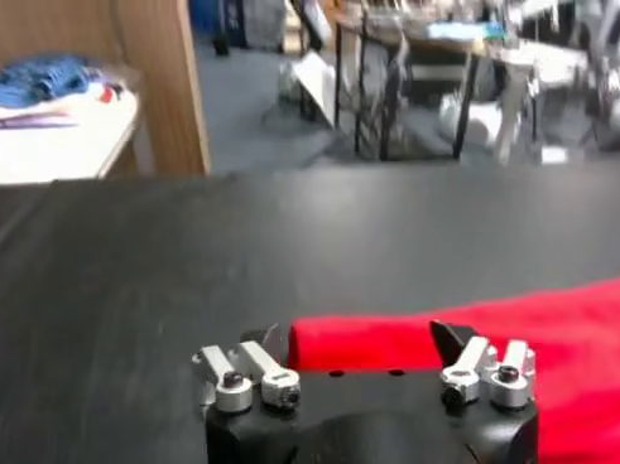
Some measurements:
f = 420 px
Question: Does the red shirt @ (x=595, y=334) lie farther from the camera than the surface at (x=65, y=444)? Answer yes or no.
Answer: Yes

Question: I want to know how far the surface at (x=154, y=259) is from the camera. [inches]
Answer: Approximately 16.8 in.

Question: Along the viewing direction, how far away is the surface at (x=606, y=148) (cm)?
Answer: Maybe 196.0 cm.

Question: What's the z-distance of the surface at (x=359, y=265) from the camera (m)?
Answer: About 0.421 m from the camera.

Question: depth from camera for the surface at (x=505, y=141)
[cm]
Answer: Approximately 176.3 cm.

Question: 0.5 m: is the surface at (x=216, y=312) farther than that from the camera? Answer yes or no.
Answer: No

